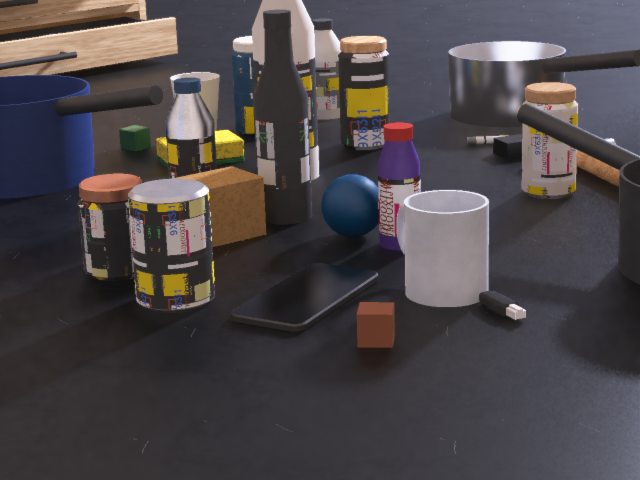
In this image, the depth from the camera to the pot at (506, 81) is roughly 6.2 feet.
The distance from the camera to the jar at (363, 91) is 5.8 feet.
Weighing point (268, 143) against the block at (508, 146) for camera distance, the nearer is point (268, 143).
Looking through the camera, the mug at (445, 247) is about 3.9 feet away.
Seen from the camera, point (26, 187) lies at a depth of 5.3 feet.
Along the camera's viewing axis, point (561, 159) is 5.0 feet out.
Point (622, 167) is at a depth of 4.3 feet.
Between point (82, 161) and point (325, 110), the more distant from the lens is point (325, 110).
